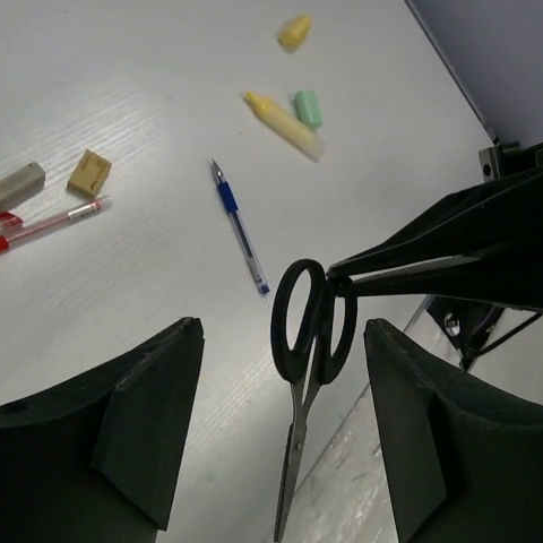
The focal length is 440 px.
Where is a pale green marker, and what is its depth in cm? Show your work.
Position in the image: (304, 98)
Endpoints: (303, 89), (312, 129)
Span in the image = √((312 - 303)² + (129 - 89)²) = 41 px
Physical span ≈ 4.4 cm
Distance from the camera = focal length · physical span / span in the image = 440 · 4.4 / 41 = 47.2 cm
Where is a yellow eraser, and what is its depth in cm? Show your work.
Position in the image: (91, 172)
Endpoints: (80, 193), (99, 155)
Span in the image = √((99 - 80)² + (193 - 155)²) = 42 px
Physical span ≈ 3.5 cm
Distance from the camera = focal length · physical span / span in the image = 440 · 3.5 / 42 = 36.7 cm
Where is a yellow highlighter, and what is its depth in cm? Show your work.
Position in the image: (267, 110)
Endpoints: (245, 93), (322, 153)
Span in the image = √((322 - 245)² + (153 - 93)²) = 98 px
Physical span ≈ 10.3 cm
Distance from the camera = focal length · physical span / span in the image = 440 · 10.3 / 98 = 46.2 cm
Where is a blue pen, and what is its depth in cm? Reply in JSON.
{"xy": [224, 191], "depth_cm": 41.7}
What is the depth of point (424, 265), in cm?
18.0
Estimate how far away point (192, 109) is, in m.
0.422
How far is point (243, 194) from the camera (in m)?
0.436
